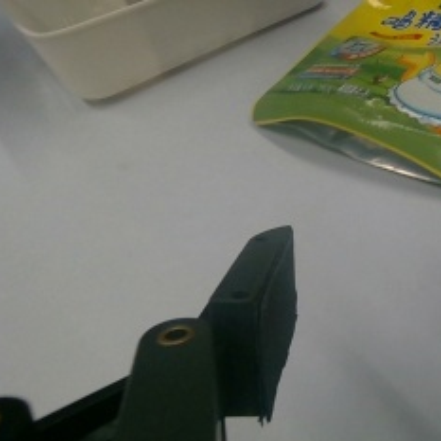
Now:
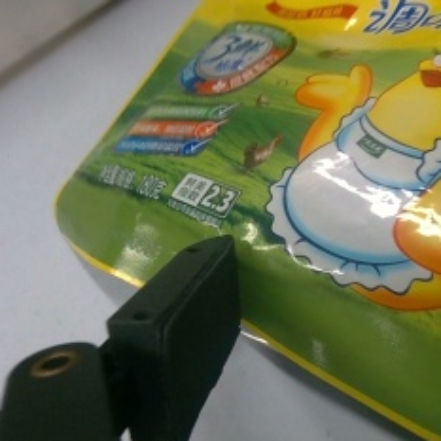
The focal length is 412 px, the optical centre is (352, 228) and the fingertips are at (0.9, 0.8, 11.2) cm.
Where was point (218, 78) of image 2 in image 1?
[352, 54]
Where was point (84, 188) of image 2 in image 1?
[277, 95]
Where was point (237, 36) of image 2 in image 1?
[358, 41]
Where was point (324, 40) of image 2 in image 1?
[405, 45]
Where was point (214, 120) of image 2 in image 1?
[354, 67]
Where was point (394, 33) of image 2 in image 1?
out of view
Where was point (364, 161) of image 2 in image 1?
[432, 84]
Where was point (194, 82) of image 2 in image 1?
[338, 55]
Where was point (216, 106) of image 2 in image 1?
[354, 63]
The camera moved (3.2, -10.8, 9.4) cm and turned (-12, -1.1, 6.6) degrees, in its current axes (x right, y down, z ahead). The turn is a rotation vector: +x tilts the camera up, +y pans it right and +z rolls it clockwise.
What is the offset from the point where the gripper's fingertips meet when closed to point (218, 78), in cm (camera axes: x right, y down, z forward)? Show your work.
Match in image 1: (352, 54)
Lens distortion: small
Without the rotation = (352, 54) rotated by (12, 1.1, -6.6) degrees = (333, -58)
Disparity in y = -58 - 78 = -136 px
Pixels from centre = -58 - 228 = -286 px
Depth = (focal length * move down - pixels from centre * move ahead) / disparity = (412 * (-10.8) - (-286) * 9.4) / (-136) = (-4449.6 - (-2688.4)) / (-136) = -1761.2 / (-136) = 13.0 cm
Right of the camera = (x - centre x) * depth / focal length = (218 - 352) * 13.0 / 412 = -4.2 cm
Down from the camera = (y - centre y) * depth / focal length = (78 - 228) * 13.0 / 412 = -4.7 cm
Offset = (right, down, depth) - fingertips = (-4.2, -4.7, 13.0) - (0.9, 0.8, 11.2) = (-5.1, -5.5, 1.8) cm
If I closed now, would that point be between the fingertips? no
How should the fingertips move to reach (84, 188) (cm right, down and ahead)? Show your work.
Match in image 1: (277, 95)
Lens distortion: small
Without the rotation = (277, 95) rotated by (12, 1.1, -6.6) degrees = (257, 3)
Disparity in y = 3 - 188 = -185 px
Pixels from centre = 3 - 228 = -225 px
Depth = (focal length * move down - pixels from centre * move ahead) / disparity = (412 * (-10.8) - (-225) * 9.4) / (-185) = (-4449.6 - (-2115)) / (-185) = -2334.6 / (-185) = 12.6 cm
Right of the camera = (x - centre x) * depth / focal length = (84 - 352) * 12.6 / 412 = -8.2 cm
Down from the camera = (y - centre y) * depth / focal length = (188 - 228) * 12.6 / 412 = -1.2 cm
Offset = (right, down, depth) - fingertips = (-8.2, -1.2, 12.6) - (0.9, 0.8, 11.2) = (-9.1, -2.0, 1.4) cm
If I closed now, would that point be between the fingertips? no
